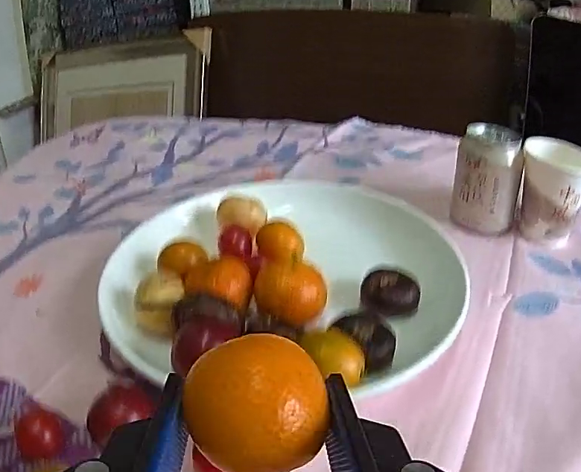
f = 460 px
Query: Work out how far the spot at [125, 204] is from the camera's viewpoint.
A) 470 millimeters
B) 875 millimeters
Result: A)
Query: What's the camera's distance to the spot at [220, 153]?
A) 861 millimeters
B) 391 millimeters
C) 1276 millimeters
D) 580 millimeters
Result: D)
Query: How far from the camera would you say the spot at [288, 442] is?
A) 97 millimeters
B) 146 millimeters
C) 64 millimeters
D) 219 millimeters
Result: A)
